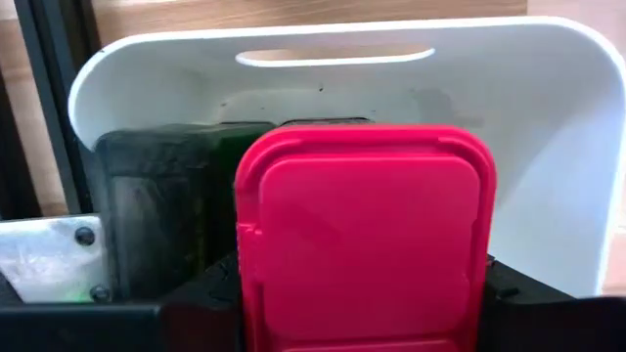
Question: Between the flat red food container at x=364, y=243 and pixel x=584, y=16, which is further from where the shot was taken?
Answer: pixel x=584, y=16

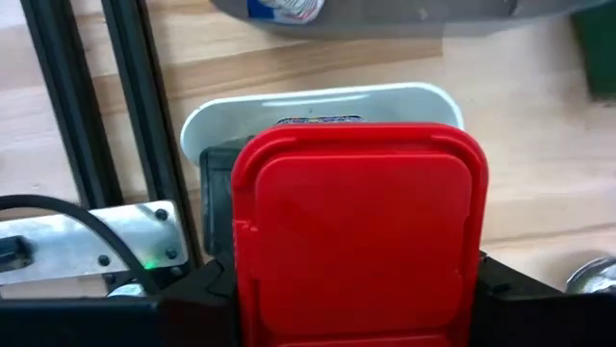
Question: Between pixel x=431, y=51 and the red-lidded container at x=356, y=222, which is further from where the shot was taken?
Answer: pixel x=431, y=51

